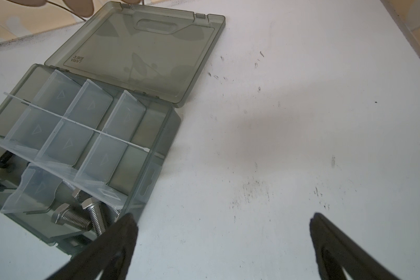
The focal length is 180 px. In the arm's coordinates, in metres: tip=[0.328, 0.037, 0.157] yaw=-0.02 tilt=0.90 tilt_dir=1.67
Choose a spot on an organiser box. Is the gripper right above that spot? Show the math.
Organiser box: pixel (146, 185)
Spot straight below the gripper: (237, 214)
Error right in the picture: about -0.118 m
Error up in the picture: about 0.033 m
Picture right, in the arm's axes = (cos(yaw), sin(yaw)) = (cos(-0.02), sin(-0.02)) = (1.000, -0.020)
Picture up, in the arm's axes = (-sin(yaw), cos(yaw)) = (0.020, 1.000)
Move = error right * picture right + error up * picture up = -0.118 * (1.000, -0.020) + 0.033 * (0.020, 1.000) = (-0.117, 0.035) m
Goal = tip + move = (0.328, 0.037) + (-0.117, 0.035) = (0.211, 0.072) m
Length of the move = sqrt((-0.117)^2 + 0.035^2) = 0.122 m
Lined up (within 0.02 m)? 0.122 >= 0.02, so no
